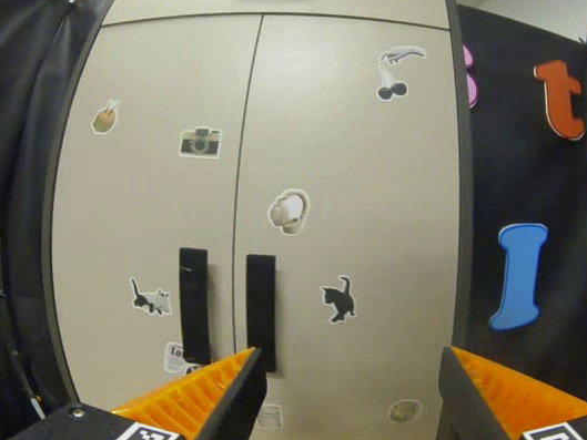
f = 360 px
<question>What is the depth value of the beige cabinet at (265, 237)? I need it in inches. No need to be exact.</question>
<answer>About 14 inches</answer>
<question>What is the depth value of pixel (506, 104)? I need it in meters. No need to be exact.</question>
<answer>About 0.65 meters</answer>
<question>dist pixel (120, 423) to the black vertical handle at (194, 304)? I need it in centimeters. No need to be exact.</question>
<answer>About 29 centimeters</answer>
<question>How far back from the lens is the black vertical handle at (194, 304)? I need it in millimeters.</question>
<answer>About 357 millimeters</answer>
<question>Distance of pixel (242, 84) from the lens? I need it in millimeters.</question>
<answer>About 380 millimeters</answer>
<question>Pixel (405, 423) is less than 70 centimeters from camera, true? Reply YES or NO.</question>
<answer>YES</answer>
